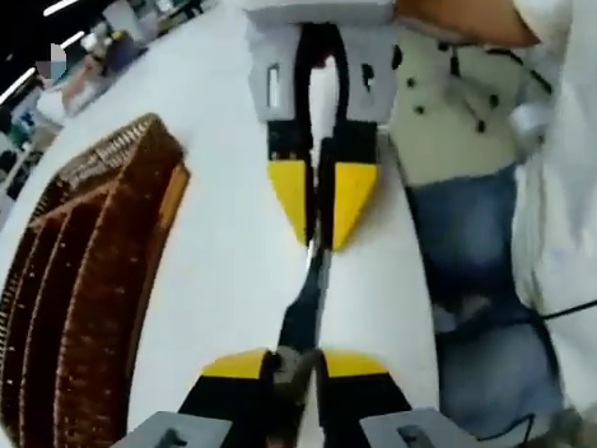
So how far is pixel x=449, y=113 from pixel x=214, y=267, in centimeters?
148 centimeters
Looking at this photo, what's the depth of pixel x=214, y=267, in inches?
7 inches
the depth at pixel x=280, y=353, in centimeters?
12 centimeters
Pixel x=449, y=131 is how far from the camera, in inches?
45 inches
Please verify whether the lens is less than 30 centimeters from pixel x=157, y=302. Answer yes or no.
yes
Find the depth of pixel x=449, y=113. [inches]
47 inches
